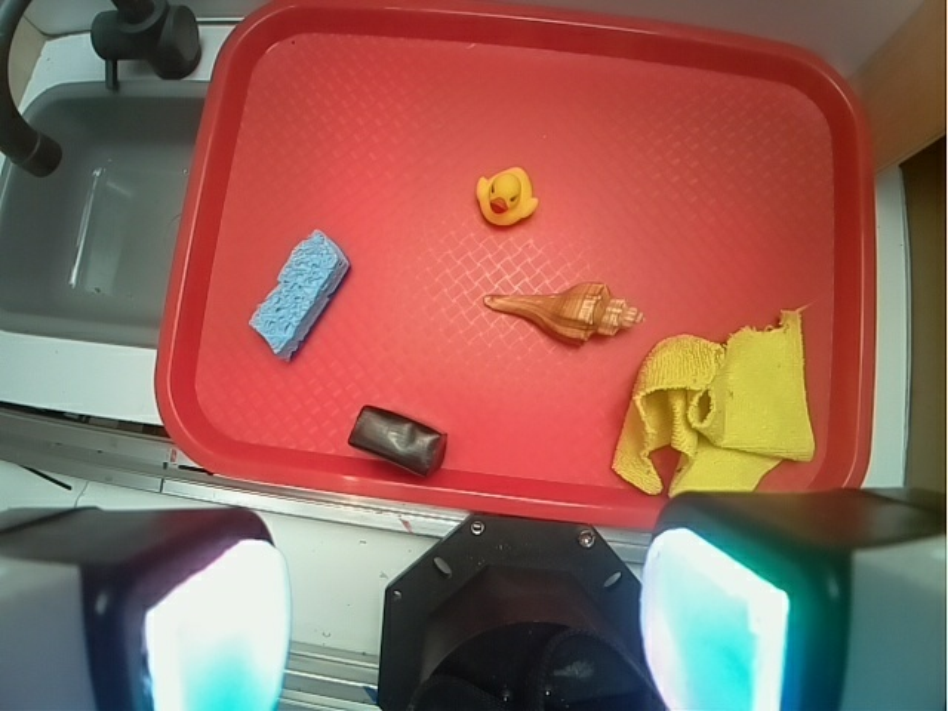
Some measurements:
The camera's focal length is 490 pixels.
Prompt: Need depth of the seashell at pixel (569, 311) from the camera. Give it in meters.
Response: The distance between the lens and the seashell at pixel (569, 311) is 0.262 m.

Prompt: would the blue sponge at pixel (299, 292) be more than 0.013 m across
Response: yes

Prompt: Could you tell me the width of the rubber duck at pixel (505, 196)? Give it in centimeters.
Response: The span of the rubber duck at pixel (505, 196) from edge to edge is 3.1 cm.

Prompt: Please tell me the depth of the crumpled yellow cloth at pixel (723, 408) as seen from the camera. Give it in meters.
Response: The distance from the camera to the crumpled yellow cloth at pixel (723, 408) is 0.251 m.

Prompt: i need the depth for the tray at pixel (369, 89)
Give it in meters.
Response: The tray at pixel (369, 89) is at a depth of 0.302 m.

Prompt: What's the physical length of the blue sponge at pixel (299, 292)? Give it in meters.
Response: Based on the photo, the length of the blue sponge at pixel (299, 292) is estimated at 0.068 m.

